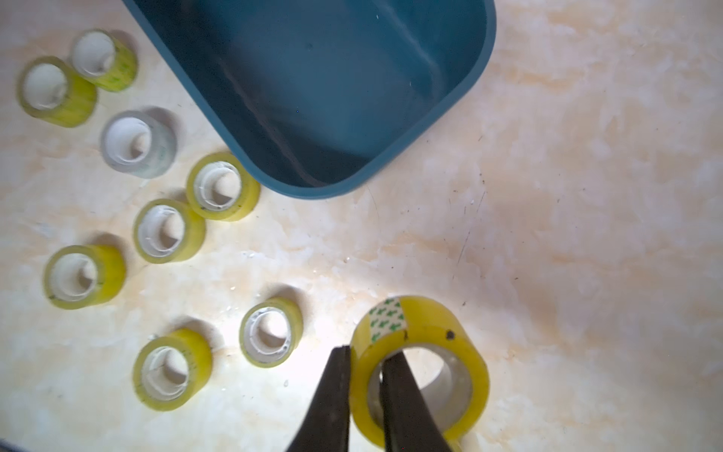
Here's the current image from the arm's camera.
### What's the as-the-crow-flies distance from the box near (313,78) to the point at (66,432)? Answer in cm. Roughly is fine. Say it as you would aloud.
thirty-three centimetres

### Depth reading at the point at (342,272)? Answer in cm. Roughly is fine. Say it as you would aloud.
twenty centimetres

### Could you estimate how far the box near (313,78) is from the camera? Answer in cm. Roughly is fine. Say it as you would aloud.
twenty-one centimetres

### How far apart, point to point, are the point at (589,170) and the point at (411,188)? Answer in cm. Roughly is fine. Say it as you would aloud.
fourteen centimetres

